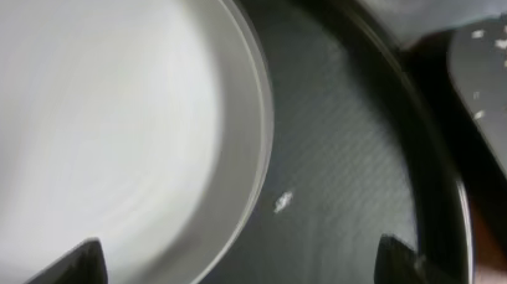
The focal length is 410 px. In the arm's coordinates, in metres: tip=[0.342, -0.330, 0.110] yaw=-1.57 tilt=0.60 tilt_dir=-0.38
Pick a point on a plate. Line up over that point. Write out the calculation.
Plate: at (59, 102)
Spot straight below the gripper: (186, 204)
Offset right in the picture: about -0.061 m
Offset up in the picture: about 0.049 m
Picture right, in the arm's axes = (cos(yaw), sin(yaw)) = (cos(-1.57), sin(-1.57)) = (0.001, -1.000)
Picture up, in the arm's axes = (-sin(yaw), cos(yaw)) = (1.000, 0.001)
Move = offset right * picture right + offset up * picture up = -0.061 * (0.001, -1.000) + 0.049 * (1.000, 0.001) = (0.049, 0.061) m
New position = tip + move = (0.342, -0.330) + (0.049, 0.061) = (0.391, -0.269) m
Length of the move = sqrt(0.049^2 + 0.061^2) = 0.078 m
Lined up before the move (within 0.02 m)? 0.078 >= 0.02, so no
